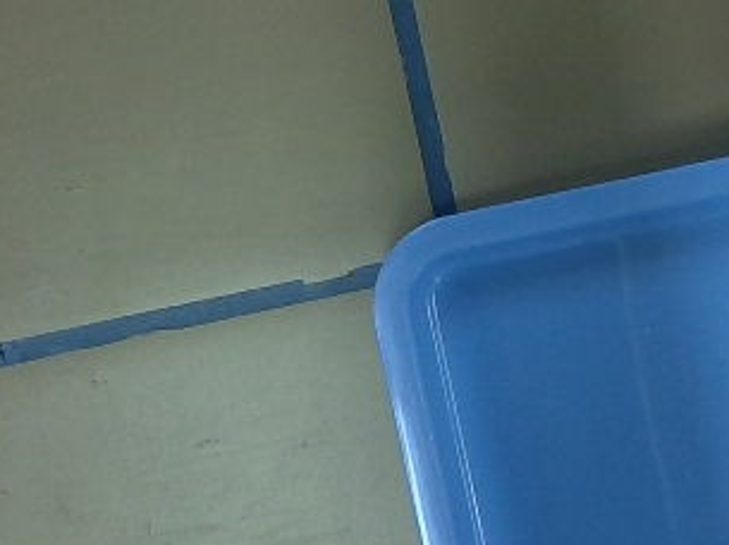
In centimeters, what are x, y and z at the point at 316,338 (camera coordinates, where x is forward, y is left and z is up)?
(47.0, 2.0, -2.8)

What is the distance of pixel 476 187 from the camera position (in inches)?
18.14

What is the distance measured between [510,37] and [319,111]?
0.09 m

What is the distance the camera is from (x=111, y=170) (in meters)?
0.47

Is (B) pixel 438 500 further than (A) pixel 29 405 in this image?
No

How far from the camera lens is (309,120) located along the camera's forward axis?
461 mm

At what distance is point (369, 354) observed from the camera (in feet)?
1.54

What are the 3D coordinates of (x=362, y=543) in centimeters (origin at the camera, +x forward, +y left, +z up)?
(47.8, 0.1, -11.6)

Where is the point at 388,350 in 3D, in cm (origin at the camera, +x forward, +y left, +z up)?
(43.9, -1.0, -3.1)

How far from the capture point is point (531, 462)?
0.47 m

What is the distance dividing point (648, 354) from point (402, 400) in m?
0.11

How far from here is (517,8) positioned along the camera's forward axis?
453mm

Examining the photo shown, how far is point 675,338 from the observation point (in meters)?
0.46

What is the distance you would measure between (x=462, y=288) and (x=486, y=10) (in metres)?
0.12

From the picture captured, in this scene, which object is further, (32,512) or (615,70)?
(32,512)

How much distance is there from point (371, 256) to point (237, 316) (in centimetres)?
6.2

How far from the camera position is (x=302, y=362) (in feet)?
1.55

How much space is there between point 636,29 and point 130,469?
282 millimetres

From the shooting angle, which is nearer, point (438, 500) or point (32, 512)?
point (438, 500)

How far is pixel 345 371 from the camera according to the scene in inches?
18.54

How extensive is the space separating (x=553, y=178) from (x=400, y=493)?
5.86 inches
